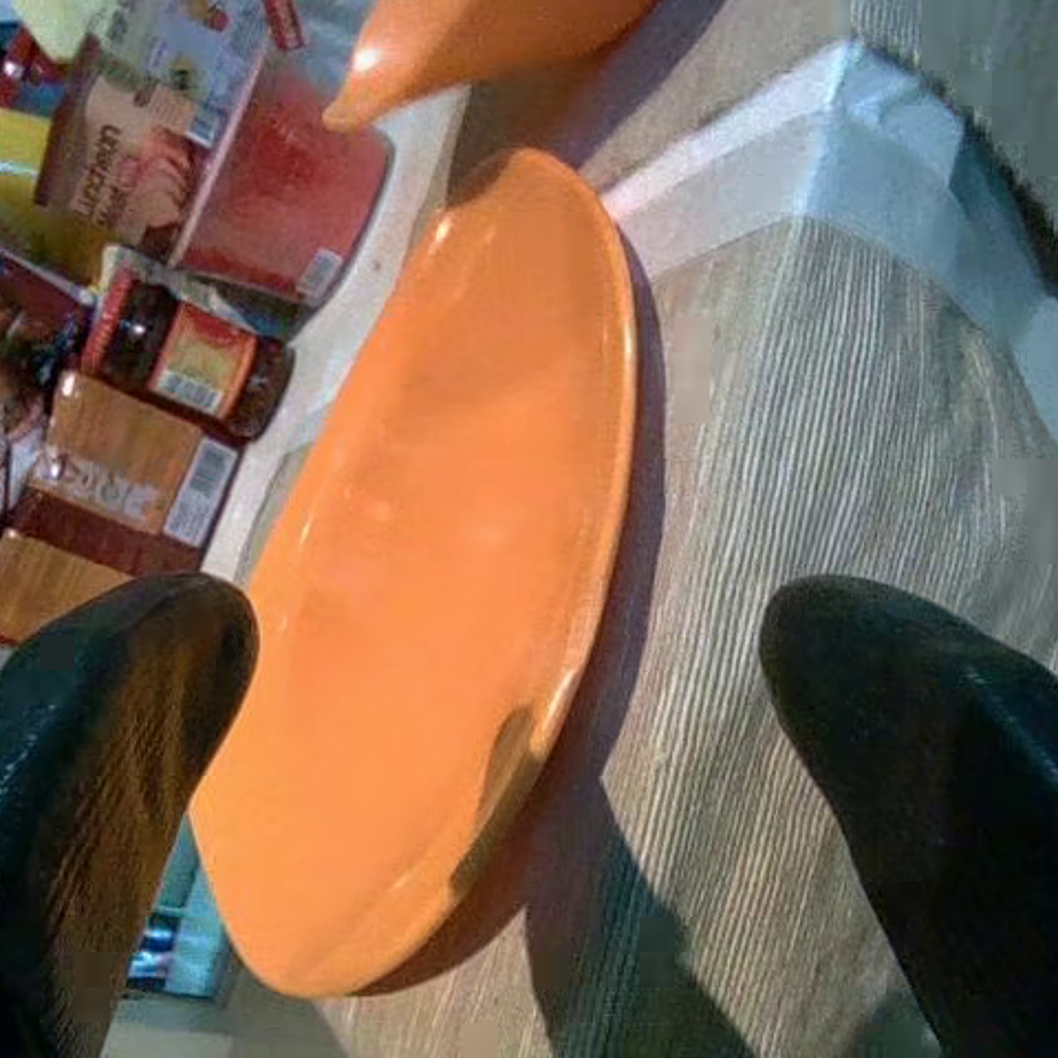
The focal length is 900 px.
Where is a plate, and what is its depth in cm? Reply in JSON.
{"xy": [428, 598], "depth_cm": 22.3}
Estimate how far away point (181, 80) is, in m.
0.50
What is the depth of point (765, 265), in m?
0.16
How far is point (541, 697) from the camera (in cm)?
14.9
